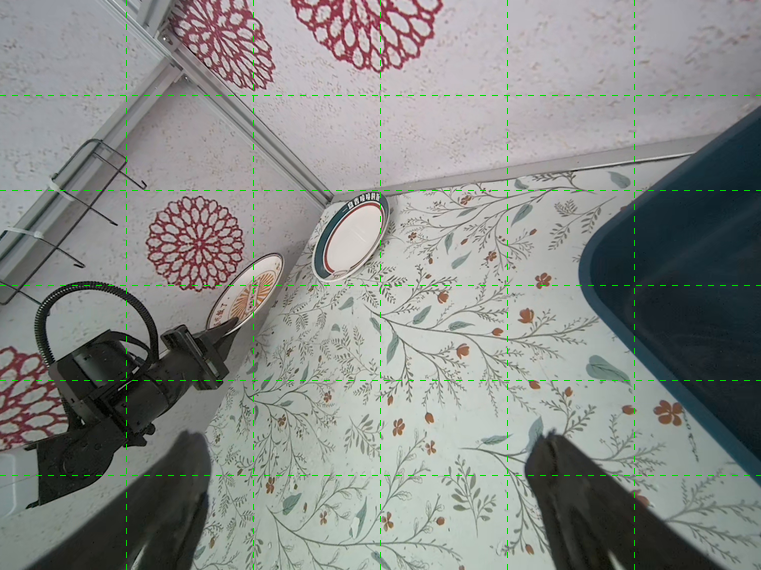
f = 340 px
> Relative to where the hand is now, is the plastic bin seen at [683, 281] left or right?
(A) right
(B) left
A
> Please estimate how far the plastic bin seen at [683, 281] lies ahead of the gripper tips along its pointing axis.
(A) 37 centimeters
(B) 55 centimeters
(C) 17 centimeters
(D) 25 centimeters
C
